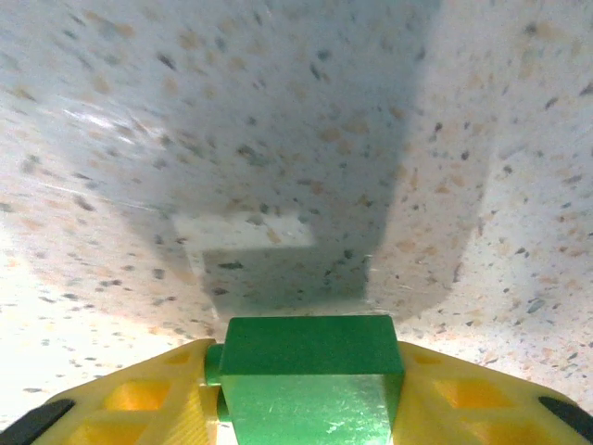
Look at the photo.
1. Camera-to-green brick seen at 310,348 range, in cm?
7.7 centimetres.
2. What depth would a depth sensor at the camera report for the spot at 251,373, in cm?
7.4 centimetres.
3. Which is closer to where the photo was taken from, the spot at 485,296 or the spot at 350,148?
The spot at 350,148.
